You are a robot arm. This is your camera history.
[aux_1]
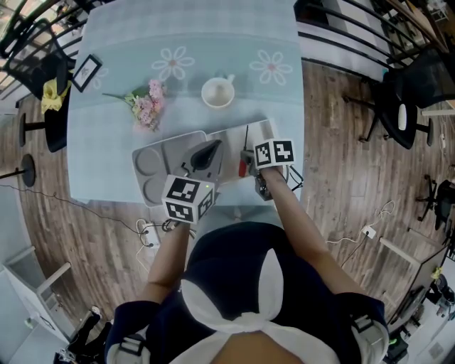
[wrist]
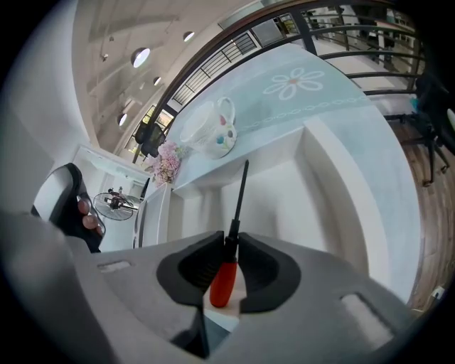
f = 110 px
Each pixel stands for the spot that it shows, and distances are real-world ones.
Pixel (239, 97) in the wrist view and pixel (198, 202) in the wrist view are 13.0 in apart.
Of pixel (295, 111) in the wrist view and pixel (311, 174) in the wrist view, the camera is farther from pixel (295, 111) in the wrist view.
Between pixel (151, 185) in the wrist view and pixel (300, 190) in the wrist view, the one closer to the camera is pixel (300, 190) in the wrist view.
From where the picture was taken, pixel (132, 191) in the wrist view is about 139.0 in away.
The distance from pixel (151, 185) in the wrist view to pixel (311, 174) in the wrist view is 28.6 in.
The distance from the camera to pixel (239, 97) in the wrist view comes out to 11.6 in.
